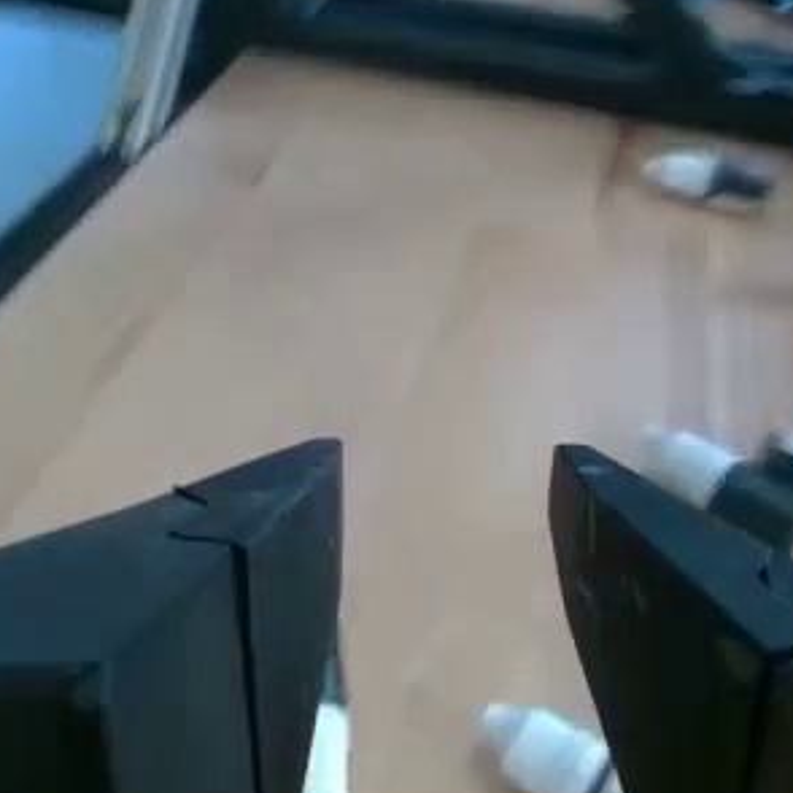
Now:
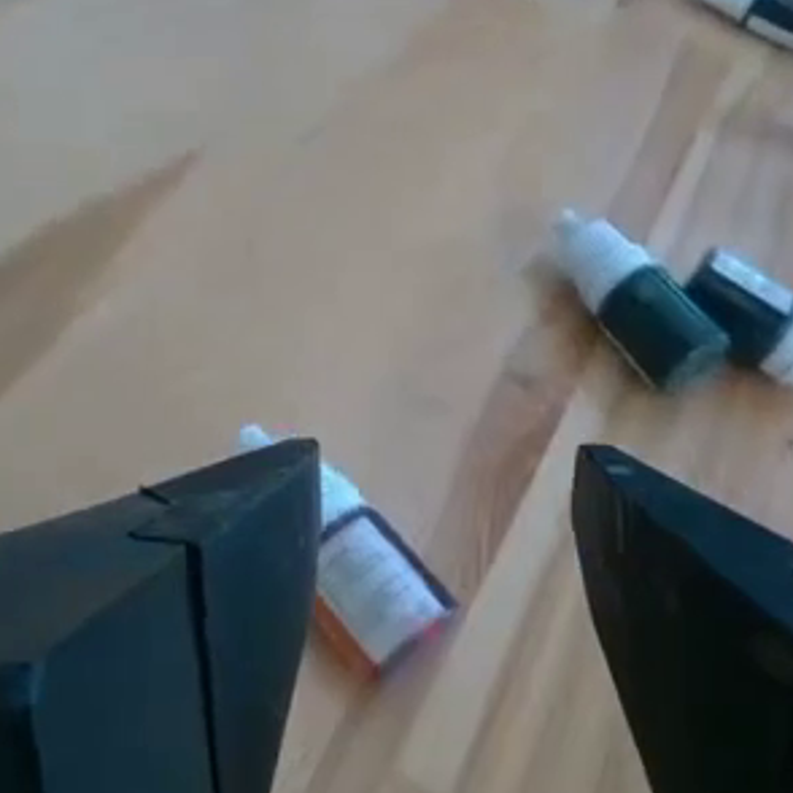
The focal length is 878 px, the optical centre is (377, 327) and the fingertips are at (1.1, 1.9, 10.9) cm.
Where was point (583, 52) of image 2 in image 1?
[590, 269]
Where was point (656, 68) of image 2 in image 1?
[654, 268]
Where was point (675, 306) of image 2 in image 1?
[770, 492]
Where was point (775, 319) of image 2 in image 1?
out of view
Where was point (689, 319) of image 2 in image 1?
[785, 501]
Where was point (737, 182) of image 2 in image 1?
[751, 352]
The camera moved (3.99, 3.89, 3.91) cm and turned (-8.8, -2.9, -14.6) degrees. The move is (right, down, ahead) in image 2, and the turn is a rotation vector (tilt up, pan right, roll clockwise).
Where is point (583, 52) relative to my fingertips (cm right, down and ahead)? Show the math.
Same point in image 1: (590, 269)
Lens distortion: small
Without the rotation = (590, 269) rotated by (8.8, 2.9, 14.6) degrees = (667, 195)
Disparity in y = 195 - 52 = 143 px
Pixels from centre = 195 - 327 = -132 px
Depth = (focal length * move down - pixels from centre * move ahead) / disparity = (878 * 3.89 - (-132) * 3.91) / 143 = (3415.42 - (-516.12)) / 143 = 3931.54 / 143 = 27.5 cm
Right of the camera = (x - centre x) * depth / focal length = (583 - 377) * 27.5 / 878 = 6.5 cm
Down from the camera = (y - centre y) * depth / focal length = (52 - 327) * 27.5 / 878 = -8.6 cm
Offset = (right, down, depth) - fingertips = (6.5, -8.6, 27.5) - (1.1, 1.9, 10.9) = (5.4, -10.5, 16.6) cm
Is that point where the fingertips would close? no
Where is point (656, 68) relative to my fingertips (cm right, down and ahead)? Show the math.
Same point in image 1: (654, 268)
Lens distortion: small
Without the rotation = (654, 268) rotated by (8.8, 2.9, 14.6) degrees = (732, 210)
Disparity in y = 210 - 68 = 142 px
Pixels from centre = 210 - 327 = -117 px
Depth = (focal length * move down - pixels from centre * move ahead) / disparity = (878 * 3.89 - (-117) * 3.91) / 142 = (3415.42 - (-457.47)) / 142 = 3872.89 / 142 = 27.3 cm
Right of the camera = (x - centre x) * depth / focal length = (656 - 377) * 27.3 / 878 = 8.7 cm
Down from the camera = (y - centre y) * depth / focal length = (68 - 327) * 27.3 / 878 = -8.1 cm
Offset = (right, down, depth) - fingertips = (8.7, -8.1, 27.3) - (1.1, 1.9, 10.9) = (7.6, -10.0, 16.4) cm
Is that point where the fingertips would close? no
